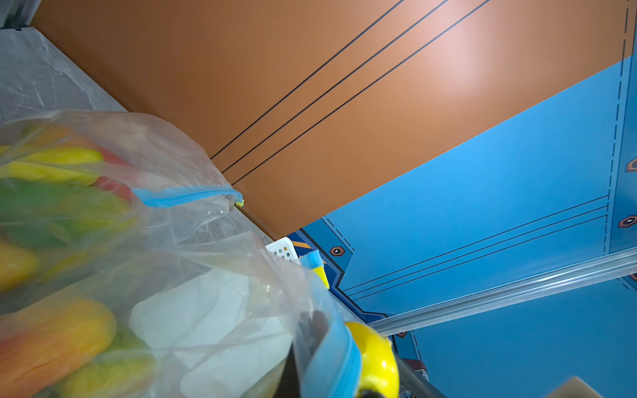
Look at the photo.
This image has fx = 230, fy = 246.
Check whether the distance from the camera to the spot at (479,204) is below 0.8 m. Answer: Yes.
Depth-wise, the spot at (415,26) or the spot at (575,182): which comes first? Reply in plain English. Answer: The spot at (415,26) is nearer.
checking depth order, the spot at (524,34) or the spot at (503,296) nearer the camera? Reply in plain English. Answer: That's the spot at (524,34).
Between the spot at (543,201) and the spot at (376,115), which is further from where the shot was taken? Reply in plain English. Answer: Farther: the spot at (543,201)
